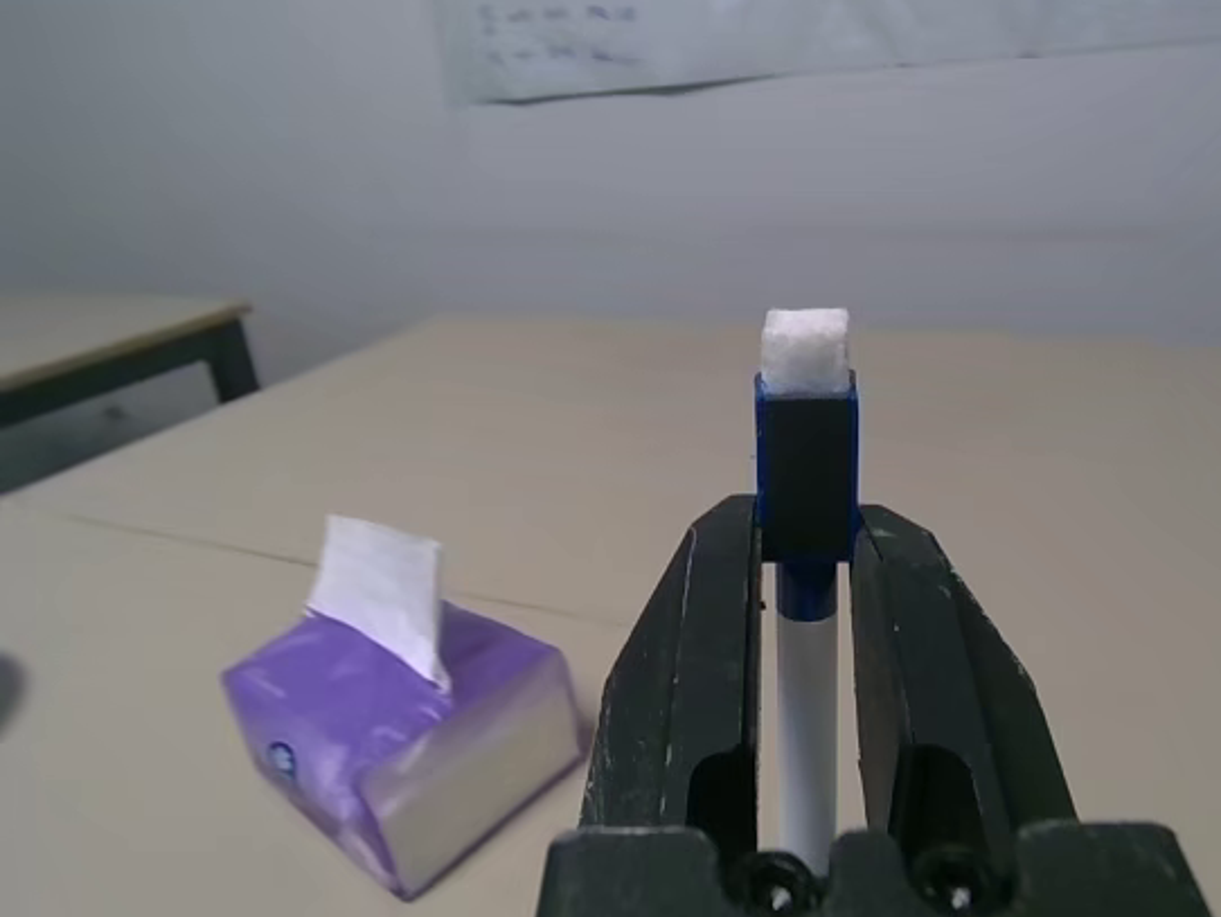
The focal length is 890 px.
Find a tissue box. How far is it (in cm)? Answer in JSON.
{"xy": [408, 769], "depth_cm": 32.5}
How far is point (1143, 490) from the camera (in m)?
0.58
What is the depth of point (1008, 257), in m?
1.25
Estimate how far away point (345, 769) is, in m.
0.33
